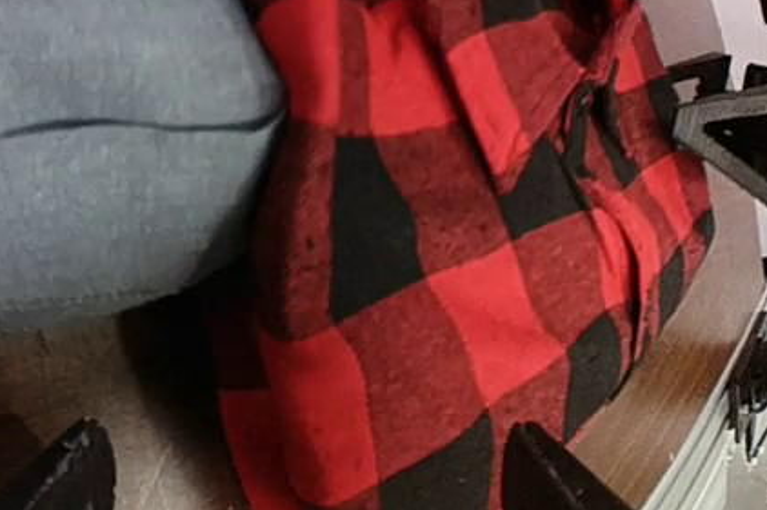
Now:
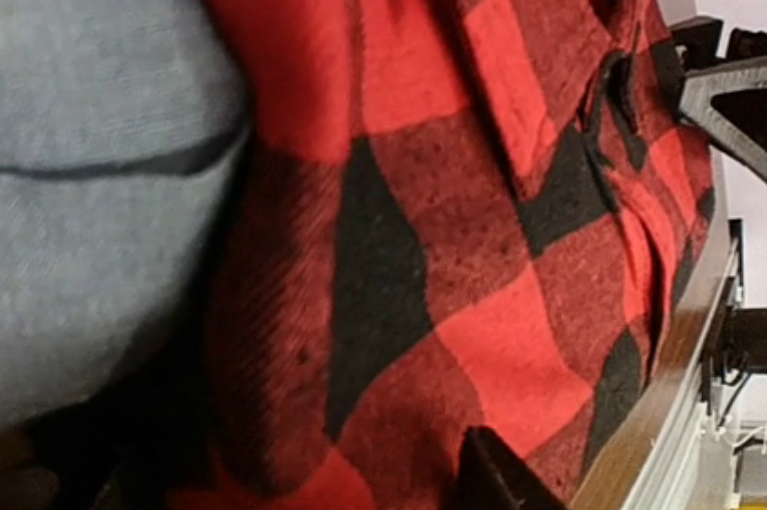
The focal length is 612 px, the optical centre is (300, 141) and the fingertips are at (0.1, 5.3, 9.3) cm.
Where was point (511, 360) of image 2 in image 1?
[491, 314]
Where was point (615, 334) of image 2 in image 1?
[594, 314]
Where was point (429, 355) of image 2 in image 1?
[417, 294]
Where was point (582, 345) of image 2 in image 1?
[559, 316]
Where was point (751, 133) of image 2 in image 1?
[744, 157]
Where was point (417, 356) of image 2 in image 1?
[408, 292]
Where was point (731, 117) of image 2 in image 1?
[724, 142]
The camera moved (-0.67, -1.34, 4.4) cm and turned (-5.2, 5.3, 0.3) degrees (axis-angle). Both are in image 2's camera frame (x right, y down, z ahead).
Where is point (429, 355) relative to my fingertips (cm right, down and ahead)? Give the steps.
In image 1: (417, 294)
Lens distortion: small
Without the rotation = (417, 294) rotated by (5.2, -5.3, -0.3) degrees = (358, 234)
Shift in y = 234 - 355 = -121 px
Pixels from centre = 234 - 141 = 93 px
Depth = (focal length * move down - pixels from centre * move ahead) / shift = (612 * (-1.34) - 93 * 4.4) / (-121) = (-820.08 - 409.2) / (-121) = -1229.28 / (-121) = 10.2 cm
Right of the camera ~ 2.3 cm
Down from the camera ~ 3.8 cm
From the fingertips = (right, down, depth) - fingertips = (2.3, 3.8, 10.2) - (0.1, 5.3, 9.3) = (2.2, -1.5, 0.9) cm
Between the fingers? maybe
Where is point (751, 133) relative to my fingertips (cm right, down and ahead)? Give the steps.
In image 1: (744, 157)
Lens distortion: significant, but it mostly cancels in the depth
Without the rotation = (744, 157) rotated by (5.2, -5.3, -0.3) degrees = (663, 100)
Shift in x = 663 - 751 = -88 px
Pixels from centre = 663 - 300 = 363 px
Depth = (focal length * move right - pixels from centre * move ahead) / shift = (612 * (-0.67) - 363 * 4.4) / (-88) = (-410.04 - 1597.2) / (-88) = -2007.24 / (-88) = 22.8 cm
Right of the camera ~ 20.6 cm
Down from the camera ~ -0.4 cm
From the fingertips = (right, down, depth) - fingertips = (20.6, -0.4, 22.8) - (0.1, 5.3, 9.3) = (20.5, -5.7, 13.5) cm
Between the fingers? no
